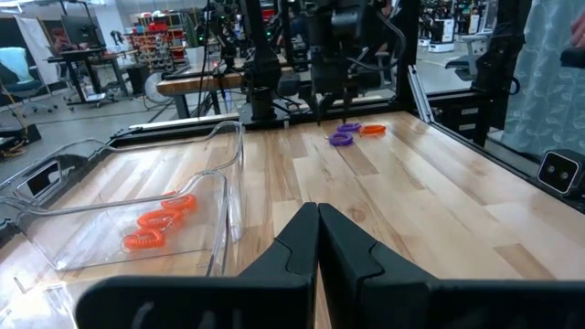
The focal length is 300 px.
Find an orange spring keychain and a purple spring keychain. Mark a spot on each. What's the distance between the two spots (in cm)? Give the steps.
Orange spring keychain: pixel (147, 238), depth ~ 37.0 cm
Purple spring keychain: pixel (340, 140), depth ~ 60.8 cm
Gap in the image plane ~ 31.4 cm
Depth gap = 60.8 - 37.0 = 23.8 cm
Total distance = sqrt(gap in the image plane**2 + depth gap**2) = sqrt(31.4**2 + 23.8**2) = 39.4 cm
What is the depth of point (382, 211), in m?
0.381
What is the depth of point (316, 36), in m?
0.480
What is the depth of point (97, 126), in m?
3.283
